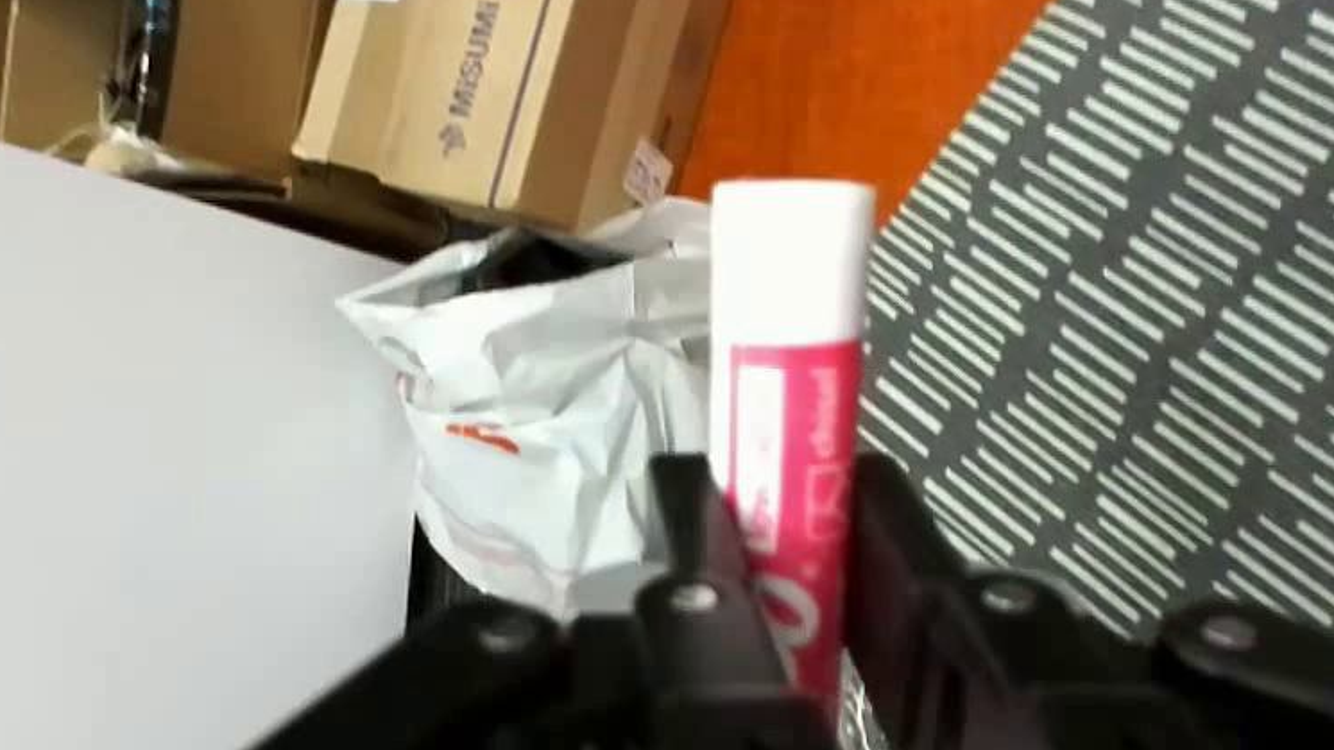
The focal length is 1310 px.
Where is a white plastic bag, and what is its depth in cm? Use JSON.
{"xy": [541, 410], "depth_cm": 90.7}
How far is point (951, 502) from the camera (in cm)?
37.0
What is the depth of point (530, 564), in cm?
98.7
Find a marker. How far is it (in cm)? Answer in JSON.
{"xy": [785, 410], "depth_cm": 14.9}
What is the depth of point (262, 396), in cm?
98.0
